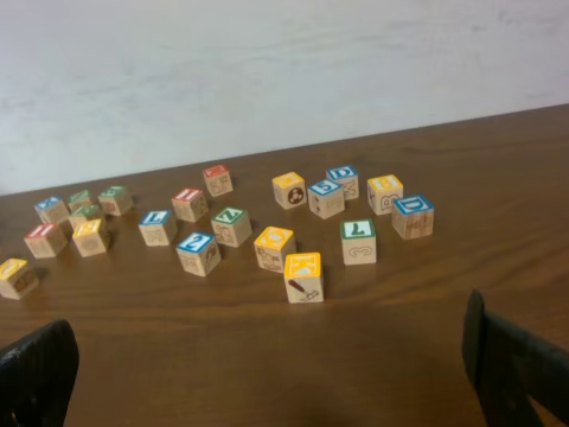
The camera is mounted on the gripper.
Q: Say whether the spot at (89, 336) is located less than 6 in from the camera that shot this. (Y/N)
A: N
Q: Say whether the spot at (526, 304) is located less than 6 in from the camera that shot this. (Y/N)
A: N
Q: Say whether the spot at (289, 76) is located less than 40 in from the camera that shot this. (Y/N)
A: Y
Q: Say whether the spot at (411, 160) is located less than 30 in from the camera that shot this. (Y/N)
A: Y
